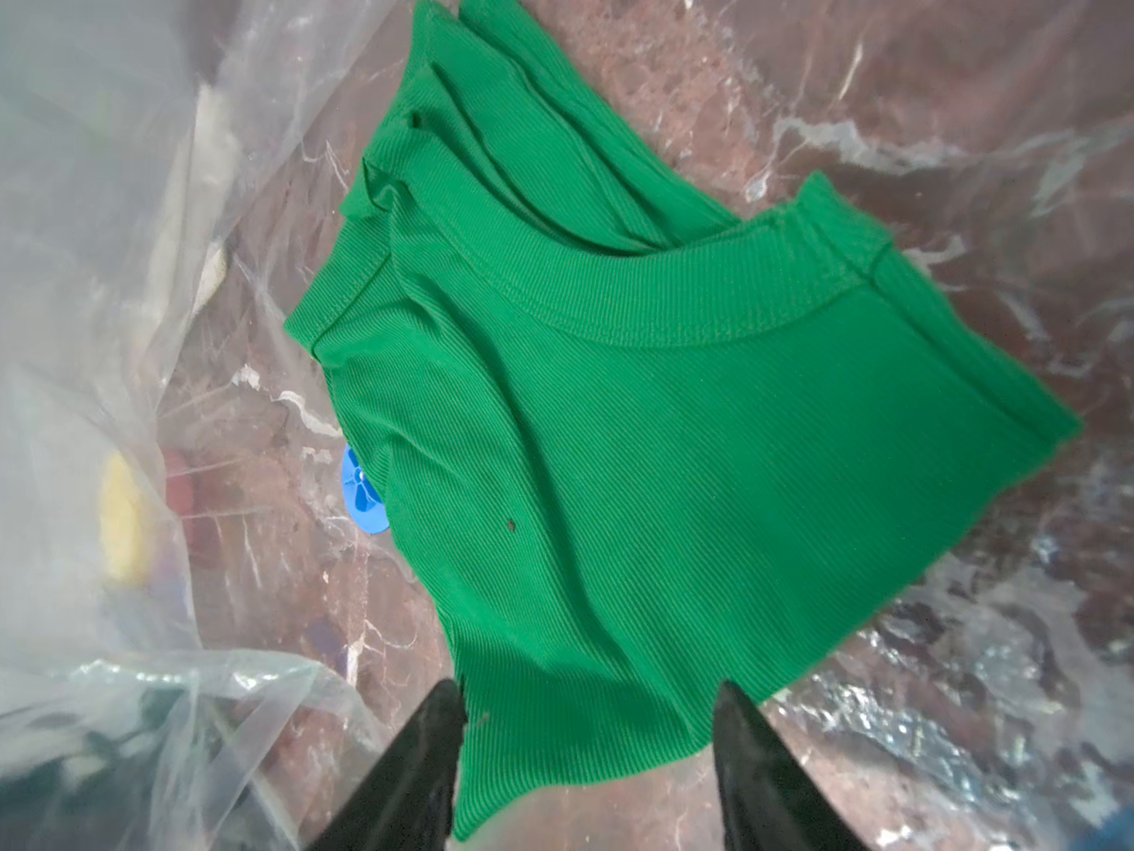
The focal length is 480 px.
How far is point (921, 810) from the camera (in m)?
0.120
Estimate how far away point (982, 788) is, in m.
0.114
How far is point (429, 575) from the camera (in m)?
0.189
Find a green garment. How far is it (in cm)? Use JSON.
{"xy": [679, 418], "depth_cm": 14.4}
